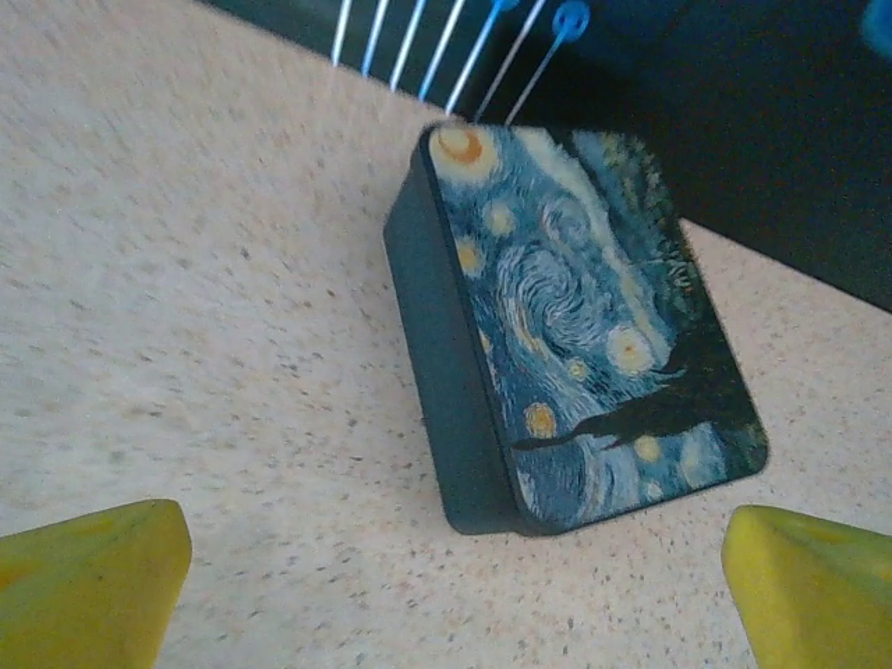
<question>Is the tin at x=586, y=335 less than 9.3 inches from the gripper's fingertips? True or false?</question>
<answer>True.</answer>
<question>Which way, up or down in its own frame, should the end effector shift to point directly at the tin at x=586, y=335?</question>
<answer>Down.</answer>
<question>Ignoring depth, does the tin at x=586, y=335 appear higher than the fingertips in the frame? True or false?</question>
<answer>True.</answer>
